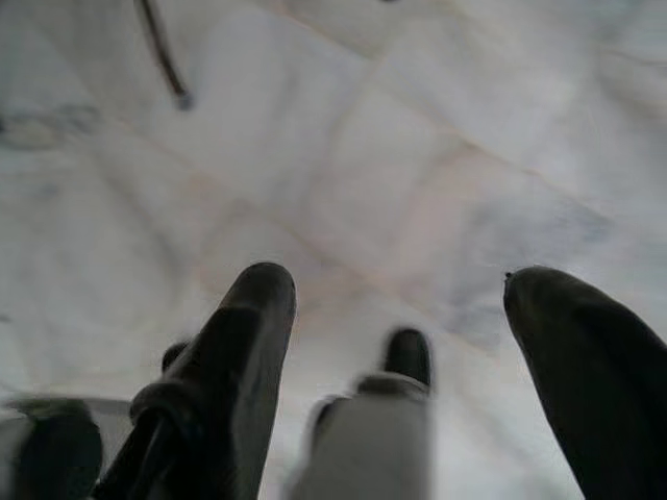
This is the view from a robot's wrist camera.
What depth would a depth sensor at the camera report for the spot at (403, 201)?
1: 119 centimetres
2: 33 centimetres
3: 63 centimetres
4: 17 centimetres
3
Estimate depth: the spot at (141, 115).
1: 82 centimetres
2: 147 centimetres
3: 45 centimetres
1
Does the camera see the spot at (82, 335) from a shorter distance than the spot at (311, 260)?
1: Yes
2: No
2
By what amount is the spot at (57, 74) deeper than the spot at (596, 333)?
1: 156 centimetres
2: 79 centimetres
2
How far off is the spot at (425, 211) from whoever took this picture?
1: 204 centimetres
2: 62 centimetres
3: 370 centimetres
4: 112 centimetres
2
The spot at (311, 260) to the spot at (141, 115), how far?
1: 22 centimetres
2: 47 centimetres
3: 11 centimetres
2
